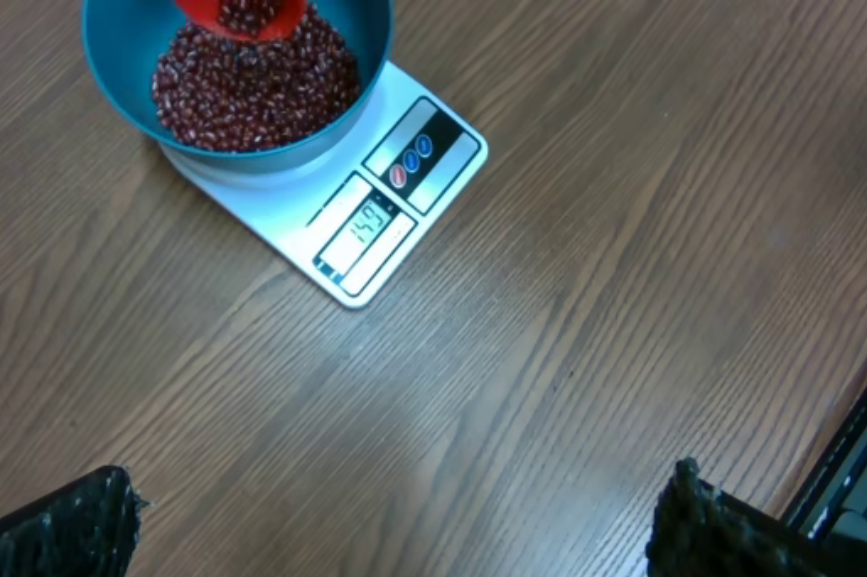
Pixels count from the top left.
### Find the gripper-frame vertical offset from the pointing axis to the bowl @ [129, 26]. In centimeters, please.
7.9 centimeters up

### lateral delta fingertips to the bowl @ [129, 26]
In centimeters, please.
16.1 centimeters left

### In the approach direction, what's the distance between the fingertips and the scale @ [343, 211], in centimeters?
Around 28.3 centimeters

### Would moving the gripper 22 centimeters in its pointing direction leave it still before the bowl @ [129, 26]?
Yes

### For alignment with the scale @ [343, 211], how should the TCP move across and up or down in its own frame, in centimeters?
4.0 centimeters left, 3.2 centimeters down

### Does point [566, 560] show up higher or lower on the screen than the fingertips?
Lower

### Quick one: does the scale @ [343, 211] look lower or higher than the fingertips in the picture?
Higher

